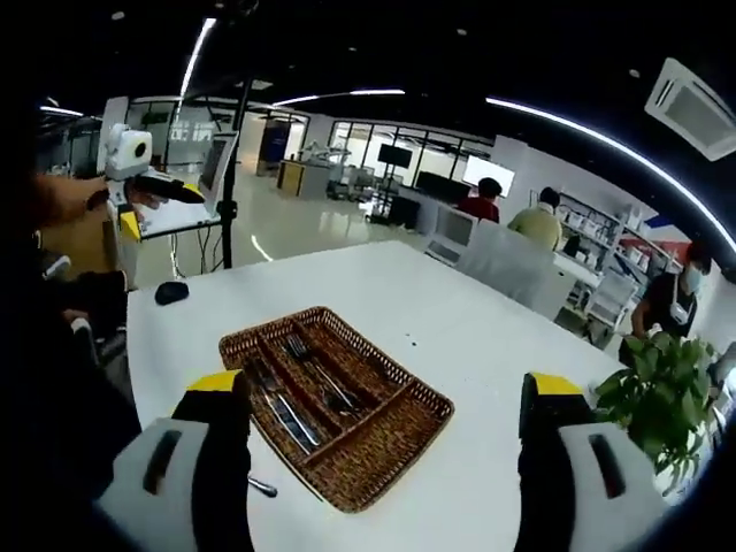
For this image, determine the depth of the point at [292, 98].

approx. 4.832 m

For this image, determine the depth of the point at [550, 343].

approx. 0.676 m

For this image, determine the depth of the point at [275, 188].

approx. 5.622 m

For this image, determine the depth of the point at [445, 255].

approx. 2.248 m

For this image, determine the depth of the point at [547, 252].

approx. 0.945 m

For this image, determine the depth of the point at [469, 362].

approx. 0.530 m

